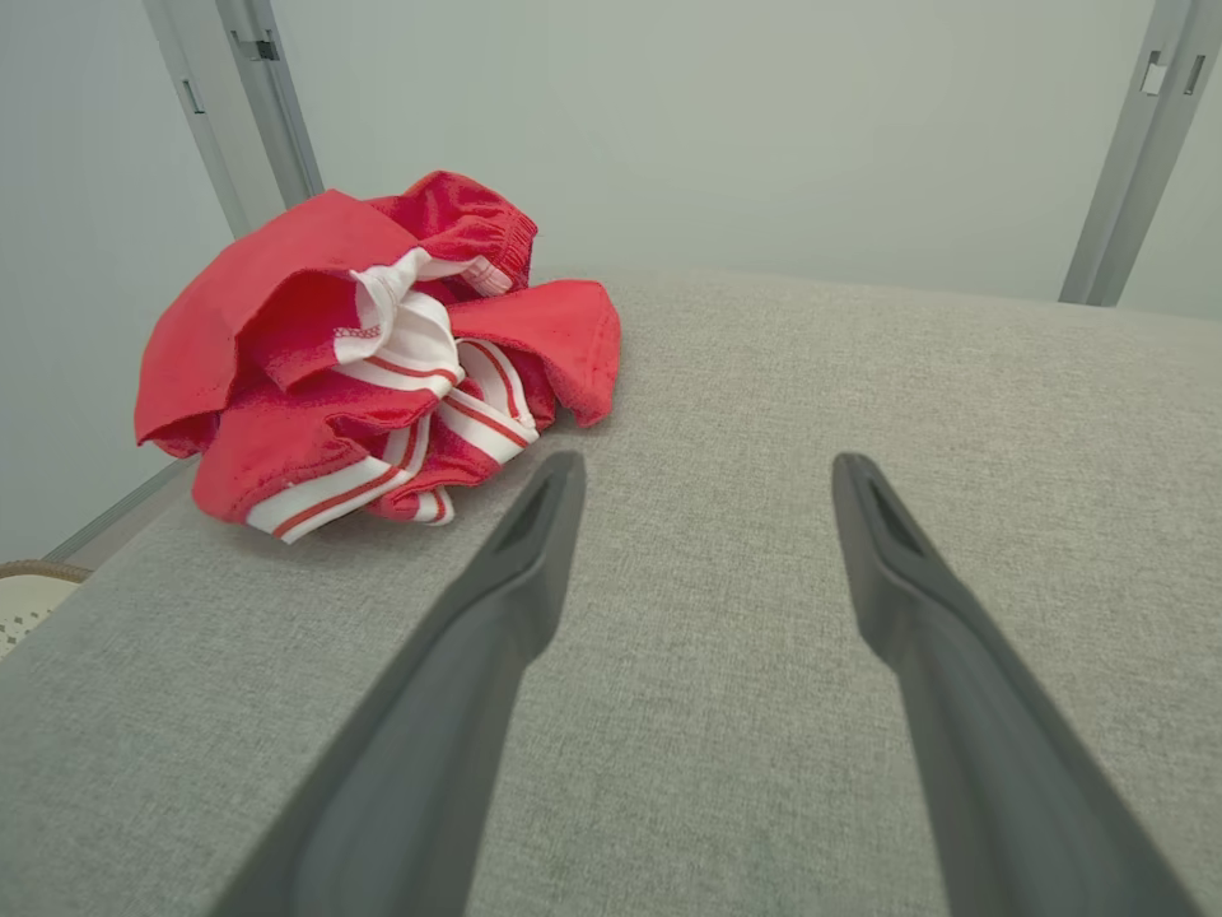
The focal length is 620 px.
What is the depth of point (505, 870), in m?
0.158
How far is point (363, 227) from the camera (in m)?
0.284
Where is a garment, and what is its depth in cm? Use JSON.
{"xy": [363, 367], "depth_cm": 23.4}
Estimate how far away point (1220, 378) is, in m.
0.328
